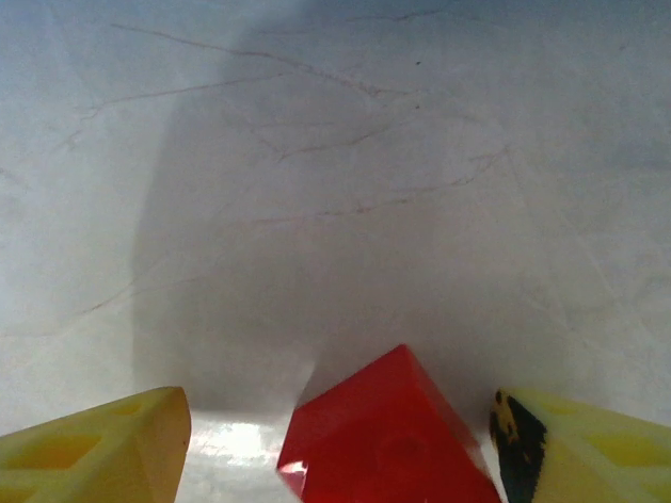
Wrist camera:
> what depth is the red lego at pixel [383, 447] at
About 7.6 cm.
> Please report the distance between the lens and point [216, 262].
Its depth is about 9.2 cm.
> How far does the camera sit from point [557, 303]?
Point [557, 303] sits about 8.8 cm away.
